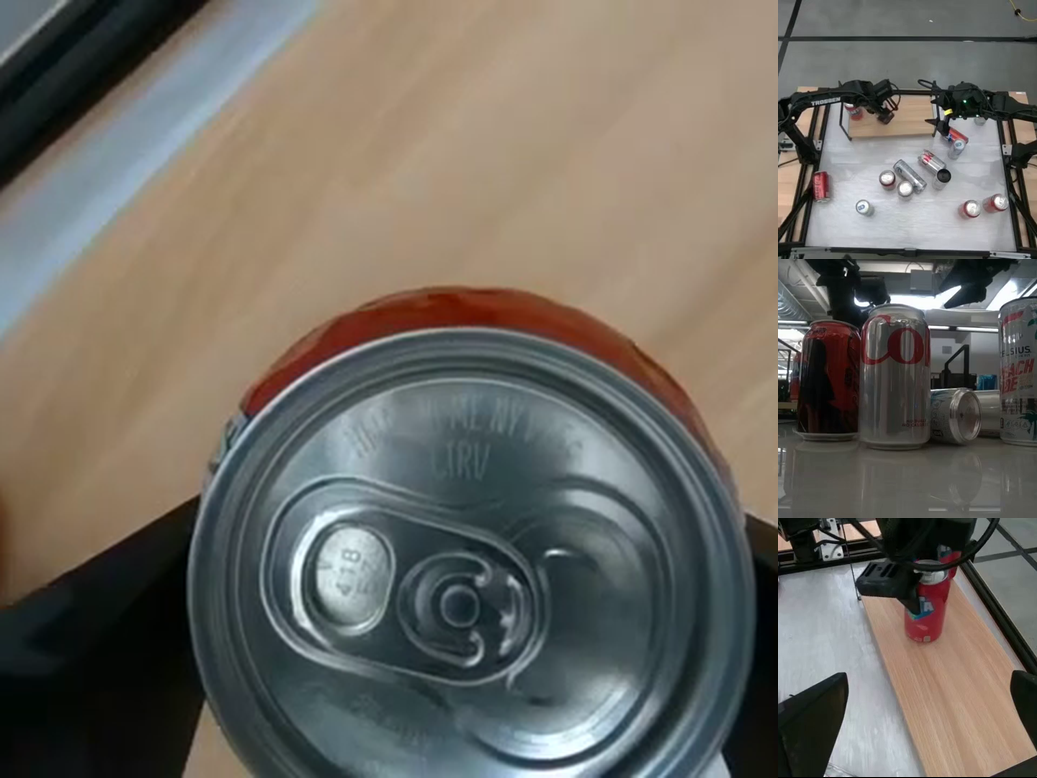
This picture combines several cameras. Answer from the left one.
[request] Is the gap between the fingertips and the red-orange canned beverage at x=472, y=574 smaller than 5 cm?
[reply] yes
